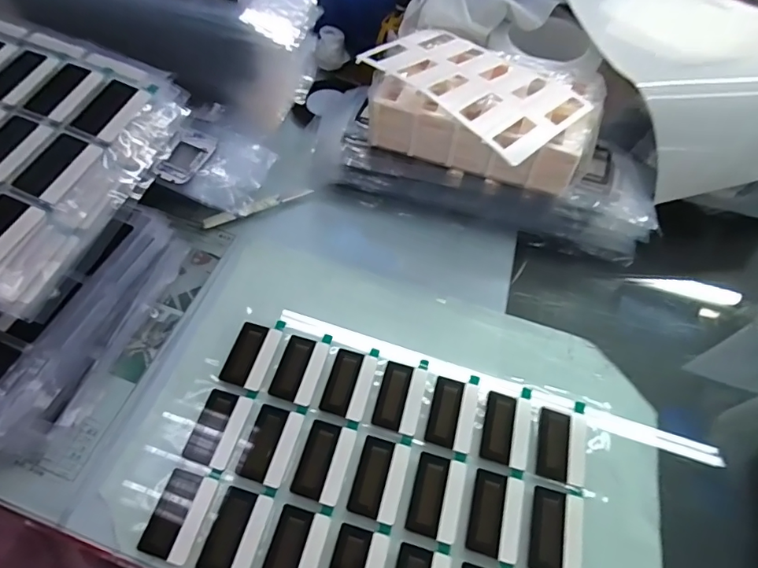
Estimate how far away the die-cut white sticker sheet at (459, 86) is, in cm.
39.6
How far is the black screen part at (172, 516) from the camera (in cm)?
31.2
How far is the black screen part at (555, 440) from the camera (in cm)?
34.3
